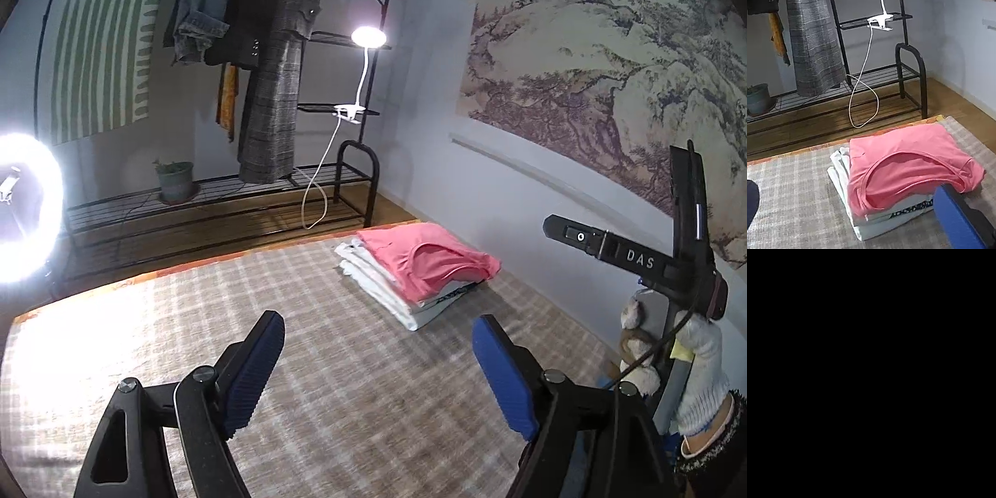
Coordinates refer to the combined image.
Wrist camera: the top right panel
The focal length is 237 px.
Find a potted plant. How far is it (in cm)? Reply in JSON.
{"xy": [756, 98], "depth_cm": 111.9}
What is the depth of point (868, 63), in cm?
150.0
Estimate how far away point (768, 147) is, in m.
1.284
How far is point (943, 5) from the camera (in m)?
1.159
